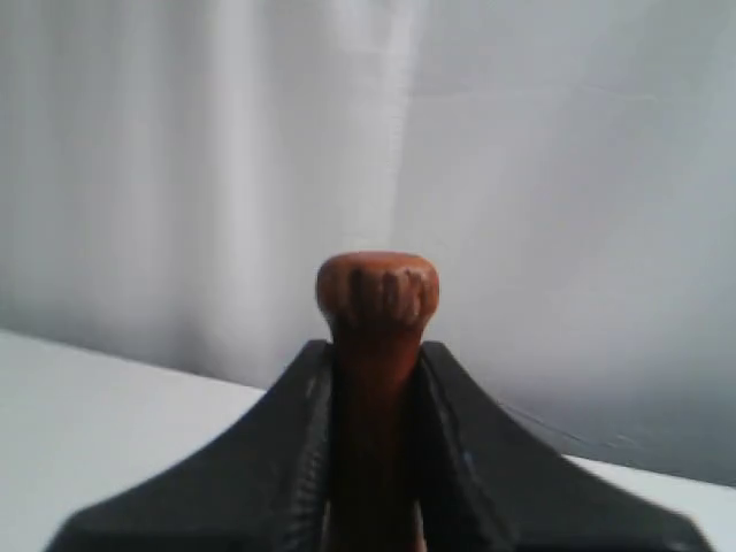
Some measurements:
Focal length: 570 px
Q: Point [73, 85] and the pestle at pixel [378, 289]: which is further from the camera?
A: point [73, 85]
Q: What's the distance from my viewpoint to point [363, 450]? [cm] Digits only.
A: 7.4
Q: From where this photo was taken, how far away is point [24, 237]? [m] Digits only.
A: 0.964
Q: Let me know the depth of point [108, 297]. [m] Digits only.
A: 0.951
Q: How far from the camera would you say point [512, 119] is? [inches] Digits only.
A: 25.5
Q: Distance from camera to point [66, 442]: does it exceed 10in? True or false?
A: true
